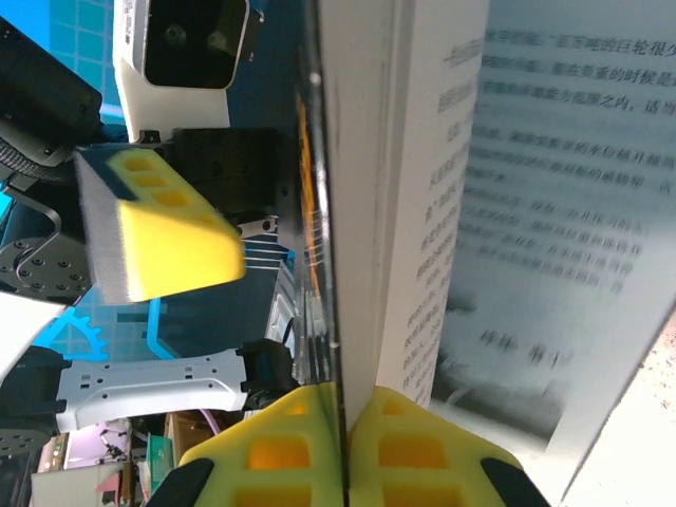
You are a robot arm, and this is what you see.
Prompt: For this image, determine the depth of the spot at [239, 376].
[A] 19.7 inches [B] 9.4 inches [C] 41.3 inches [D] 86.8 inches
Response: A

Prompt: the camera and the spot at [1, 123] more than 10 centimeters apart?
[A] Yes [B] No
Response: A

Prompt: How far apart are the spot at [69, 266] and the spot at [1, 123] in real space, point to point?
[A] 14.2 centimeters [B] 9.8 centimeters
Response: B

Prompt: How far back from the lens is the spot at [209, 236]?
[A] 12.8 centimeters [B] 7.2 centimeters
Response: A

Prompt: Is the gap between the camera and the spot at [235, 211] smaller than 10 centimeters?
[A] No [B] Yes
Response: A

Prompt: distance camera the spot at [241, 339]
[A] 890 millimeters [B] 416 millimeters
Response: A

